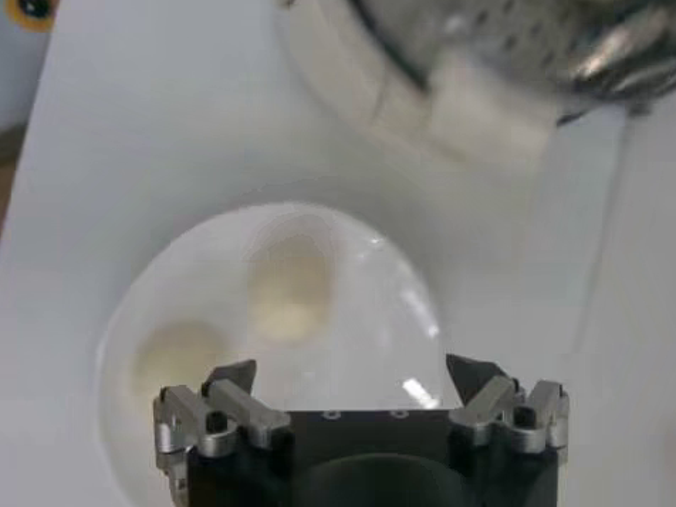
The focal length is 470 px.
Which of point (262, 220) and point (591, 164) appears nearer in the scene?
point (262, 220)

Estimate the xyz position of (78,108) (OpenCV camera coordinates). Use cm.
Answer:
(-20.3, -11.3, 36.2)

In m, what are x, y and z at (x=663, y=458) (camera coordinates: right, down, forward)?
(0.311, 0.195, 0.443)

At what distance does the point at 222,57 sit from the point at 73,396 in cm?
30.6

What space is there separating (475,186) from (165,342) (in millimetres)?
336

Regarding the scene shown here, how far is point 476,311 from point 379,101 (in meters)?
0.276

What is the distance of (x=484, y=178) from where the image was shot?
49.3 centimetres

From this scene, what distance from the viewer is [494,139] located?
0.860ft

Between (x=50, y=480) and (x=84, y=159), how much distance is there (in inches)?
10.18

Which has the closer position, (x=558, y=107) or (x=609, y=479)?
(x=558, y=107)

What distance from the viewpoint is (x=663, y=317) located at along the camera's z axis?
0.474 m

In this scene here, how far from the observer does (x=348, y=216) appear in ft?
1.360

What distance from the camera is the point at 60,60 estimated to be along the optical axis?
356 mm

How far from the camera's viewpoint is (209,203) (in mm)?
400

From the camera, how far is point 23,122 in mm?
821

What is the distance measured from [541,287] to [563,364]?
0.099m

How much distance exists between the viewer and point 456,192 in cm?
48.2

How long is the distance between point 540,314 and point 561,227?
101 millimetres

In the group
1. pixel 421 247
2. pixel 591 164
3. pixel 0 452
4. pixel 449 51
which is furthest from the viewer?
pixel 591 164

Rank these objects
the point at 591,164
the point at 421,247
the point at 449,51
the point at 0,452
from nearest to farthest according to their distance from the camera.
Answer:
the point at 449,51
the point at 0,452
the point at 421,247
the point at 591,164

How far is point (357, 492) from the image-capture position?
12.4 centimetres

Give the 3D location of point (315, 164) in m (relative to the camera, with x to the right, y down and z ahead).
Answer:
(-0.020, -0.082, 0.430)

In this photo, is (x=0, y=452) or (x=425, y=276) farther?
(x=425, y=276)
